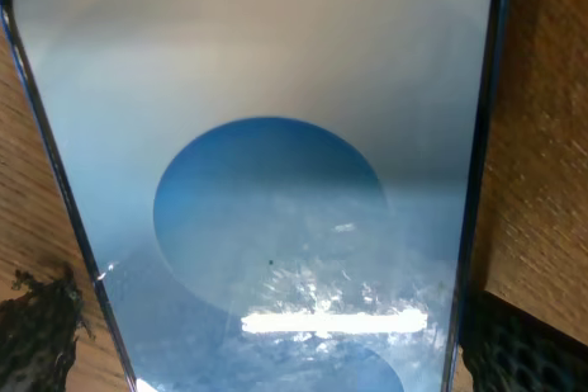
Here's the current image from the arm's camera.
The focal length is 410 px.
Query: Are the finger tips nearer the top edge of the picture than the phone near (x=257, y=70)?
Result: no
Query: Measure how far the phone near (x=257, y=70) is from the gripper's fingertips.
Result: about 2.2 inches
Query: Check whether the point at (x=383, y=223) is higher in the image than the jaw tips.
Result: yes
